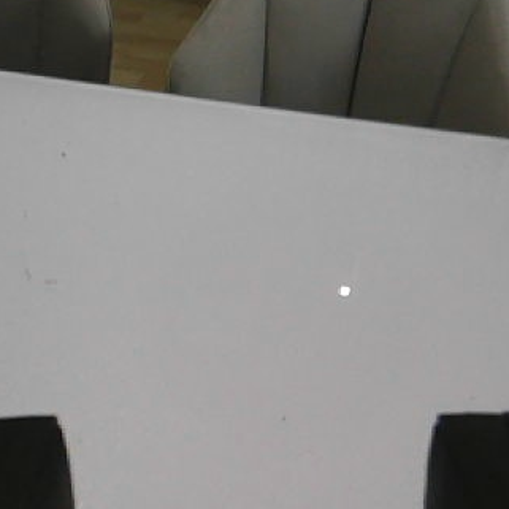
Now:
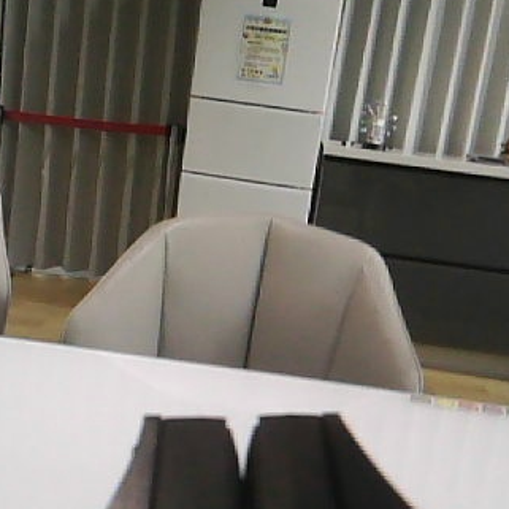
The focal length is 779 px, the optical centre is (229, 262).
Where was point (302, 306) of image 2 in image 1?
[413, 40]
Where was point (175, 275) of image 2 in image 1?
[279, 7]
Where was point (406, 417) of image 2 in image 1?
out of view
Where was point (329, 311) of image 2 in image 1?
[442, 45]
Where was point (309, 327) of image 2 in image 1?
[420, 62]
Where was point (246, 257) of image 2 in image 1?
out of view
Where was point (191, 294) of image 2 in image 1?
[295, 27]
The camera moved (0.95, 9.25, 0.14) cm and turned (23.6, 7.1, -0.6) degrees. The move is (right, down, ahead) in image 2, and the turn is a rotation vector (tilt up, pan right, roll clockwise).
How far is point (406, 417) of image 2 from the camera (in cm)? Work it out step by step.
In image 1: out of view, so can't triangulate
Depth ≈ 86.7 cm
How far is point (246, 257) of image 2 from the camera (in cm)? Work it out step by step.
In image 1: out of view, so can't triangulate
Depth ≈ 114.8 cm
